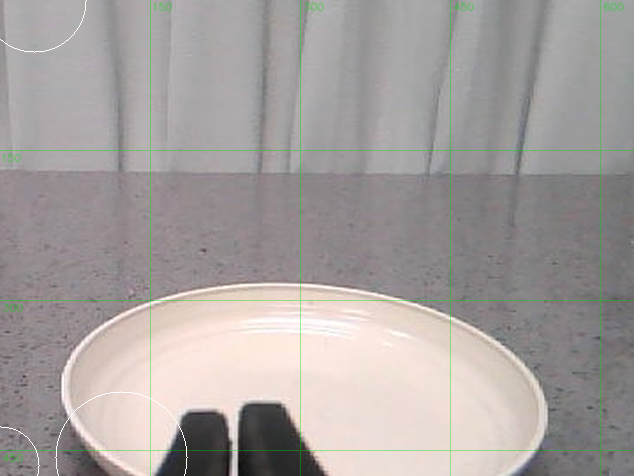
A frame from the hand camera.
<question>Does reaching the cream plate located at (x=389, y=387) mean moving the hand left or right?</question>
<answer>Right</answer>
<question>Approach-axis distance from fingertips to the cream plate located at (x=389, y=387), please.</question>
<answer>Approx. 24.6 cm</answer>
